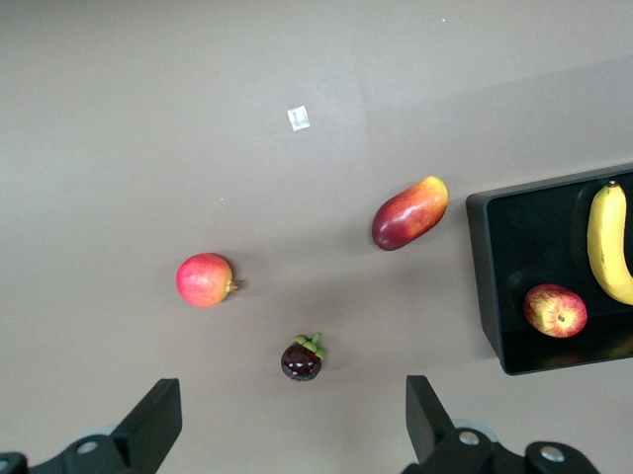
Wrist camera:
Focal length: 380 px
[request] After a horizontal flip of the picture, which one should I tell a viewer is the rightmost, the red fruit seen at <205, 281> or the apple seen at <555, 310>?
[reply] the red fruit
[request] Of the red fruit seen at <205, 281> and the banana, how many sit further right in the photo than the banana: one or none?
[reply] none
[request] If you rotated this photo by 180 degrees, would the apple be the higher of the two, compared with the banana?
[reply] yes
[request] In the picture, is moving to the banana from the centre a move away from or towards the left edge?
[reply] away from
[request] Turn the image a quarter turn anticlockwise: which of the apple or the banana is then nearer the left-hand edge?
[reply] the banana
